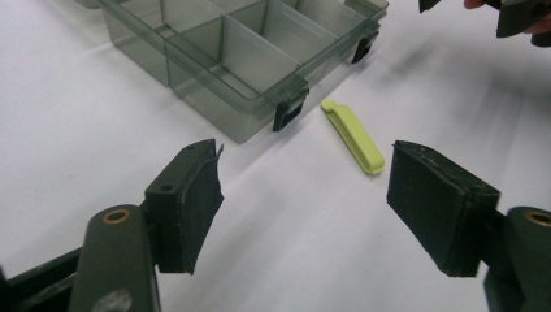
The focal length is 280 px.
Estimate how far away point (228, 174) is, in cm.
16.6
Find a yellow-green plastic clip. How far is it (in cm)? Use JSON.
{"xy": [356, 138], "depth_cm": 19.0}
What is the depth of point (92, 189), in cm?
14.3
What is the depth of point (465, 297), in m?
0.158
